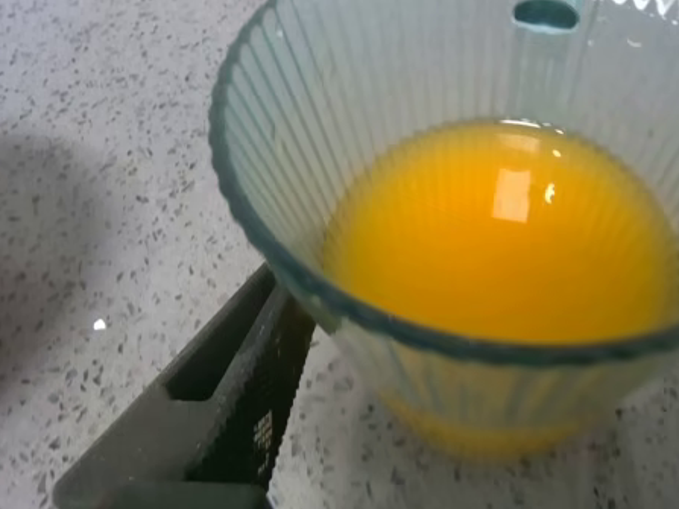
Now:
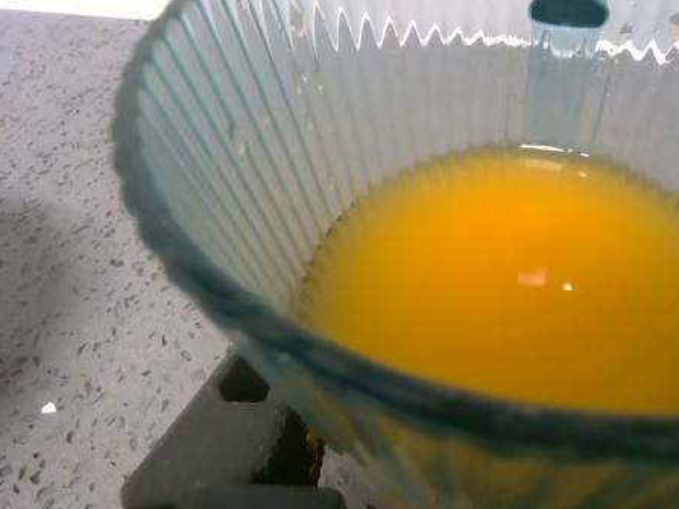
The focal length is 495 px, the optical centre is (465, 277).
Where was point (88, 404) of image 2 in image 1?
[133, 322]
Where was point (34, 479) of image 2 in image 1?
[96, 380]
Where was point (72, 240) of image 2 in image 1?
[99, 178]
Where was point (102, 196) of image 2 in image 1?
[121, 136]
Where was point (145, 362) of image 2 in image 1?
[176, 288]
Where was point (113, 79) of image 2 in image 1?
[116, 14]
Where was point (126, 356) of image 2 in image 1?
[160, 282]
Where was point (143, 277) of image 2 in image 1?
[167, 213]
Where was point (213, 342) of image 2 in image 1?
[234, 271]
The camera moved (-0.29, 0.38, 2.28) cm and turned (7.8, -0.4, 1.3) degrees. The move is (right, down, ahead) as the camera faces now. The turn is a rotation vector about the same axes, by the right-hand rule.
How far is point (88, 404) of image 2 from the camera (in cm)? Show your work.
In image 1: (133, 322)
Lens distortion: small
Corrected for the turn = (133, 322) rotated by (-7.8, 0.4, -1.3) degrees = (132, 399)
Shift in x = 132 - 88 = 44 px
Pixels from centre = 132 - 465 = -333 px
Depth = (focal length × move right - pixels from centre × move ahead) / shift = (495 × (-0.29) - (-333) × 2.28) / 44 = (-143.55 - (-759.24)) / 44 = 615.69 / 44 = 14.0 cm
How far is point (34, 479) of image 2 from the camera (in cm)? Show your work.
In image 1: (96, 380)
Lens distortion: too large to triangulate
Estimated depth ≈ 12.7 cm
